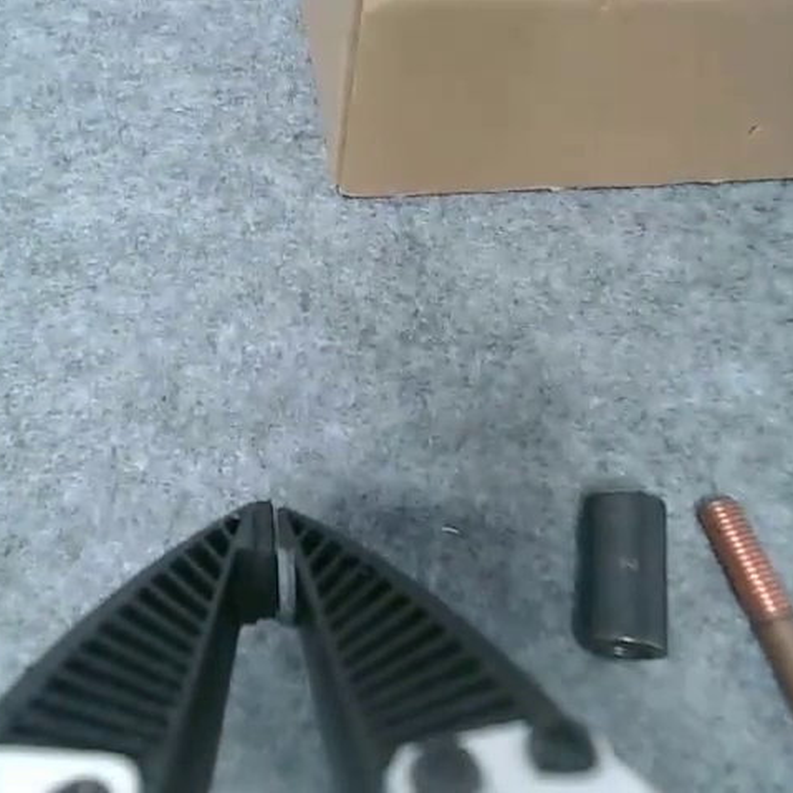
how long the loose sleeve @ 618,571 is? (in mm) Answer in a sentence.

Measured along its longest side, the loose sleeve @ 618,571 is about 36 millimeters.

The loose bolt @ 780,619 is how far from the camera? (in mm) Answer in a sentence.

From the lens, the loose bolt @ 780,619 is about 164 millimeters away.

How far is the loose sleeve @ 618,571 from me, looking through this camera? (in mm) Answer in a sentence.

The loose sleeve @ 618,571 appears at a camera distance of 161 millimeters.

At what distance from the camera does the grey table @ 43,297 appear? (in mm) Answer in a sentence.

From the lens, the grey table @ 43,297 is about 200 millimeters away.

